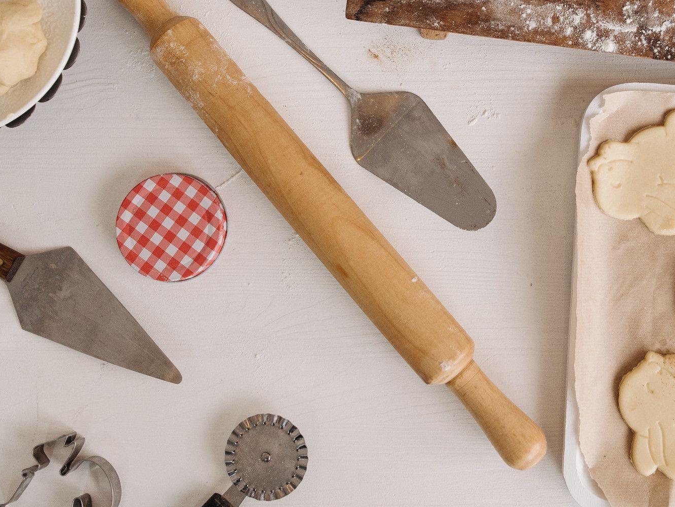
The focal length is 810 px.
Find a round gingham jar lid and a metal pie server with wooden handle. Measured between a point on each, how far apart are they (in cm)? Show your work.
Round gingham jar lid: at (170, 227), depth ≈ 53.5 cm
Metal pie server with wooden handle: at (49, 293), depth ≈ 54.5 cm
Gap across the image ≈ 9.6 cm
Depth gap = 54.5 - 53.5 = 1.0 cm
Straight-line distance = √(gap across the image² + depth gap²) = √(9.6² + 1.0²) = 9.7 cm
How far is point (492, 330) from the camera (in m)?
0.549
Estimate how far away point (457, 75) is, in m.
0.554
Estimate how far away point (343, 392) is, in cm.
55.2
